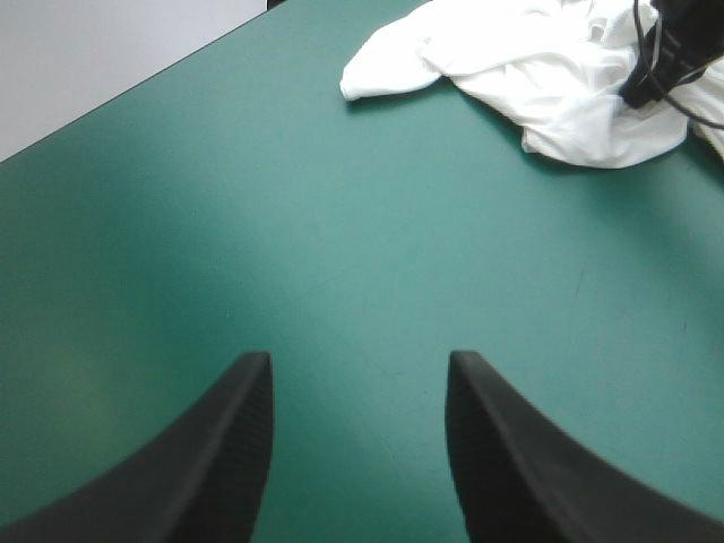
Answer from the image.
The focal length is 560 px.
Which sits further from the lens, the spot at pixel (709, 455) or the T-shirt at (532, 79)? -> The T-shirt at (532, 79) is the farther one.
Compared with the spot at pixel (100, 381), is the spot at pixel (397, 31) closer to the camera? True or false? -> False
Estimate the real-world distance between the spot at pixel (709, 257) and the T-shirt at (532, 79). -> Just about 22.1 cm.
